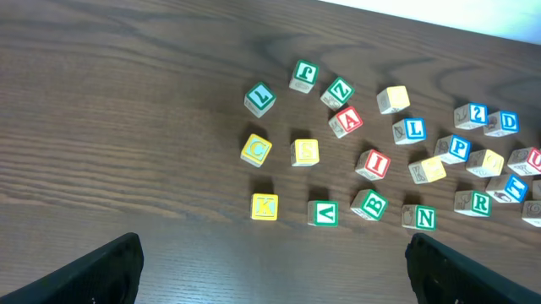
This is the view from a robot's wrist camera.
Should the camera swing right or left to carry the light-wood cube at (x=485, y=161) away from the centre of the view? left
Which way would you flick the yellowish cube at (x=305, y=148), right or left from the camera's view, to shrink its gap to the light-wood cube at (x=485, y=161)? right
